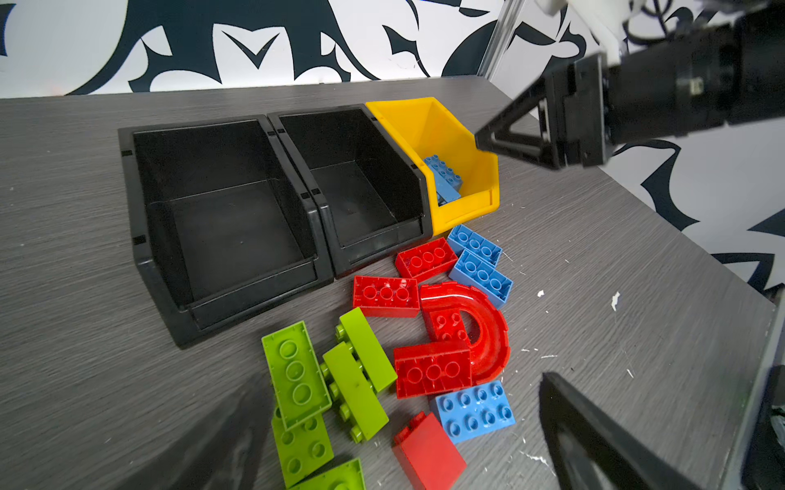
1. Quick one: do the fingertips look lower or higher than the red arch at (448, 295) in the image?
lower
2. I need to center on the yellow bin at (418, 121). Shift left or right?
right
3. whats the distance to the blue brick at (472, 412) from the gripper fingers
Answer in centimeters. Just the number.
16.9
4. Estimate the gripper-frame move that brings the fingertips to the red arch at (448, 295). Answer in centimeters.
5.2 right; 9.6 down; 17.1 forward
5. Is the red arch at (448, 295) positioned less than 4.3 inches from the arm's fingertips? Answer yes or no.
no
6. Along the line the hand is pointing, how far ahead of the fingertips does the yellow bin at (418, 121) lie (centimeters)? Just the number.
39.6
